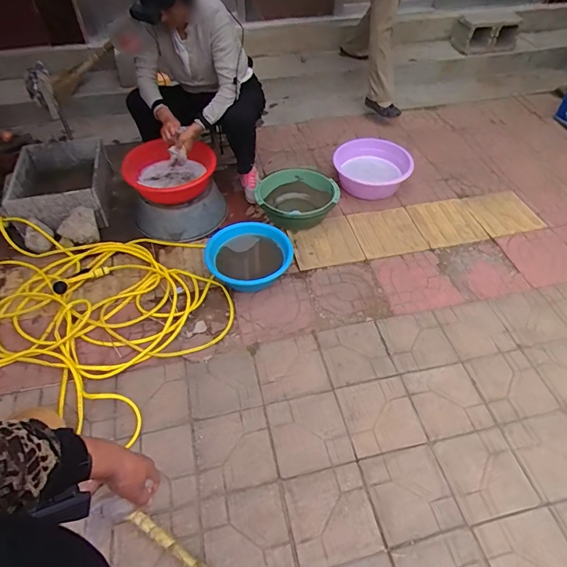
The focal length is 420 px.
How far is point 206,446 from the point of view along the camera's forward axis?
125.8 cm

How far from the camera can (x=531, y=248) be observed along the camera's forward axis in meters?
1.798

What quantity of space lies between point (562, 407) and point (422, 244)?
77.8cm

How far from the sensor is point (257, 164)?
209.9cm

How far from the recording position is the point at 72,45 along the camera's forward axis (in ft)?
7.200

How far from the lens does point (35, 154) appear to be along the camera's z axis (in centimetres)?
191.0

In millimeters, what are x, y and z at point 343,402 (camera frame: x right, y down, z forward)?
(192, 382, 1342)

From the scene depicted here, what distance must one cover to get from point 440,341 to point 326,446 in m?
0.575

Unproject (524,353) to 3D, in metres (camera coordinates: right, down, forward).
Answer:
(0.859, 0.250, 1.491)

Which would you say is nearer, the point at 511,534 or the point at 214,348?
the point at 511,534

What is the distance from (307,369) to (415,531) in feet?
1.798

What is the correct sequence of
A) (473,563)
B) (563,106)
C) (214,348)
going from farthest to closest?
(563,106) > (214,348) > (473,563)

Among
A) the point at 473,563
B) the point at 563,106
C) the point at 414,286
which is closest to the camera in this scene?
the point at 473,563

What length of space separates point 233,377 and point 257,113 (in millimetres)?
1088

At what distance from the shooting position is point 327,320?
1549mm

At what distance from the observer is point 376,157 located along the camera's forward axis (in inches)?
74.48

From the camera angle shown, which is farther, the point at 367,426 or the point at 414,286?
the point at 414,286

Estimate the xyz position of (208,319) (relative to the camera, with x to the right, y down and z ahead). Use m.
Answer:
(-0.275, 0.134, 1.538)

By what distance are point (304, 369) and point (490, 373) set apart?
0.637 meters

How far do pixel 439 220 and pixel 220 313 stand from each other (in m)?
1.057

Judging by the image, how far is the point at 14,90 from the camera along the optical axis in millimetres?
2275

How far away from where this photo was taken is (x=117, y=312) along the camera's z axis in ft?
5.014
